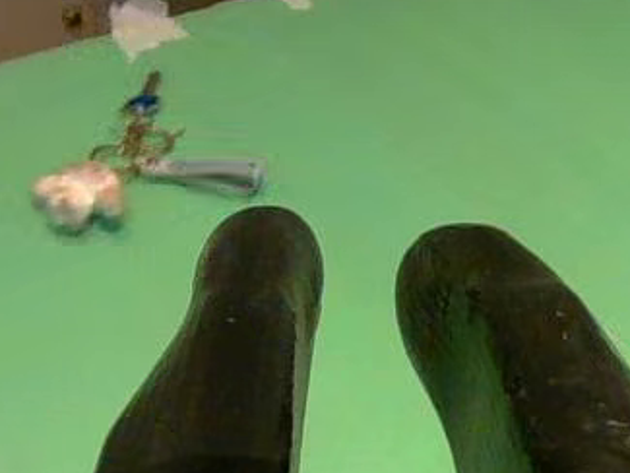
Give me the direct distance from the surface at (x=450, y=70) to the surface at (x=57, y=109).
About 247 millimeters.

Where in the image can you see a pale fob? If it isn't there, say "N/A".
(x=80, y=196)

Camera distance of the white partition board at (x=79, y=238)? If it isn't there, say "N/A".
N/A

Is the surface at (x=439, y=146) at a shallower depth than the surface at (x=142, y=272)? Answer yes or no.
No.

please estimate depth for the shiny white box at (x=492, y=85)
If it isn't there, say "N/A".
N/A

